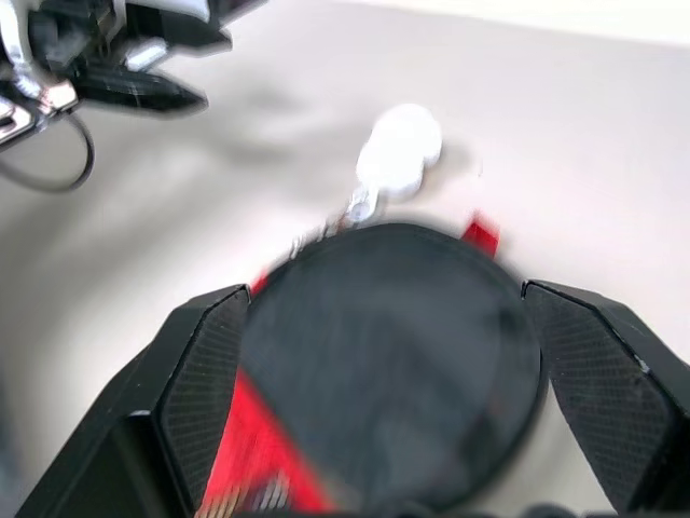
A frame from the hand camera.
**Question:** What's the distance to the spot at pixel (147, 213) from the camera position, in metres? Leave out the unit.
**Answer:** 0.394

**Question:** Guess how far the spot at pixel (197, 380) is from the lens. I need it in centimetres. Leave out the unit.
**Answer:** 7.1

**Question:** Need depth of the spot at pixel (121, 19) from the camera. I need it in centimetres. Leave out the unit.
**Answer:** 26.9

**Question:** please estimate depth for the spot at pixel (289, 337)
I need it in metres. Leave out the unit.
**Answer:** 0.257

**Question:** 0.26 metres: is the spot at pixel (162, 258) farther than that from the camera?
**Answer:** Yes.

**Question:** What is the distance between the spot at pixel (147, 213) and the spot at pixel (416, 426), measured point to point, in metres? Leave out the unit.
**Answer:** 0.308

